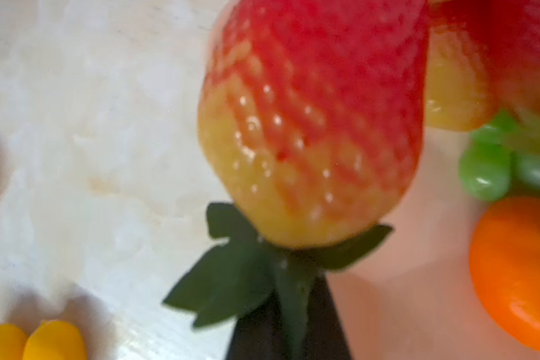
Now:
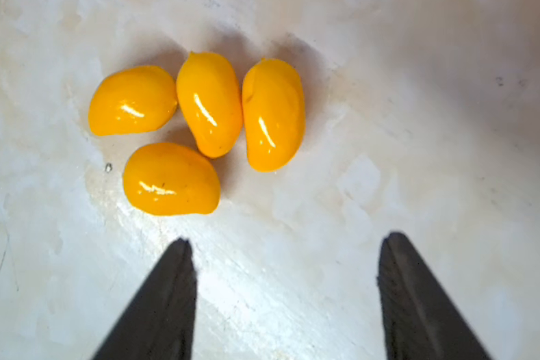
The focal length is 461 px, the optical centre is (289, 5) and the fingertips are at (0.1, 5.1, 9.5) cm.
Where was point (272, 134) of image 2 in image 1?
out of view
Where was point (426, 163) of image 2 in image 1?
out of view
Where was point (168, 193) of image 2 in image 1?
out of view
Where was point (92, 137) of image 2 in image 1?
out of view
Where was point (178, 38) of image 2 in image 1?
out of view
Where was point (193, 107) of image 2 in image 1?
out of view
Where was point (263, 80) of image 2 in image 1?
[32, 355]
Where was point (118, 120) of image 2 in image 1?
out of view
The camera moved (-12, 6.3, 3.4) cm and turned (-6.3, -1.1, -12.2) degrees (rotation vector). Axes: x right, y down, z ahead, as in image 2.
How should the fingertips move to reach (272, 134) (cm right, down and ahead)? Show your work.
Same point in image 1: out of view, so can't triangulate
Estimated depth ≈ 17.2 cm
Right of the camera ≈ -0.6 cm
Down from the camera ≈ 4.5 cm
Offset = (right, down, depth) − fingertips = (-0.6, 4.5, 17.2) − (0.1, 5.1, 9.5) = (-0.7, -0.6, 7.7) cm
Between the fingers? no
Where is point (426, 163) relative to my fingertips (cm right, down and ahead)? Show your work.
Same point in image 1: out of view, so can't triangulate
Estimated depth ≈ 17.9 cm
Right of the camera ≈ 5.3 cm
Down from the camera ≈ 5.7 cm
Offset = (right, down, depth) − fingertips = (5.3, 5.7, 17.9) − (0.1, 5.1, 9.5) = (5.2, 0.6, 8.4) cm
Between the fingers? no
